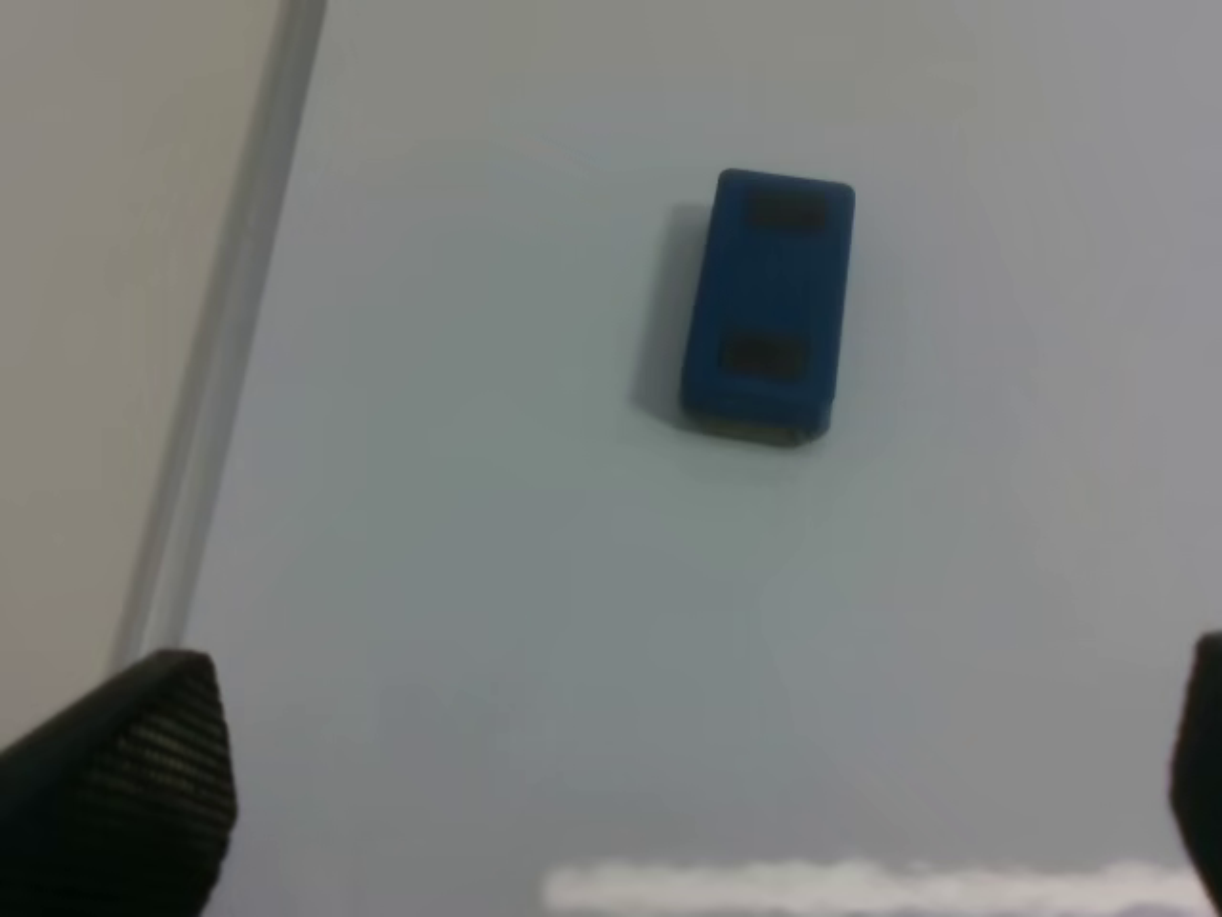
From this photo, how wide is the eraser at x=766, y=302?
5.3 cm
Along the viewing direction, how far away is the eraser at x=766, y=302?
43.0 cm
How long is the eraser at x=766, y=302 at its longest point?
10.7 cm
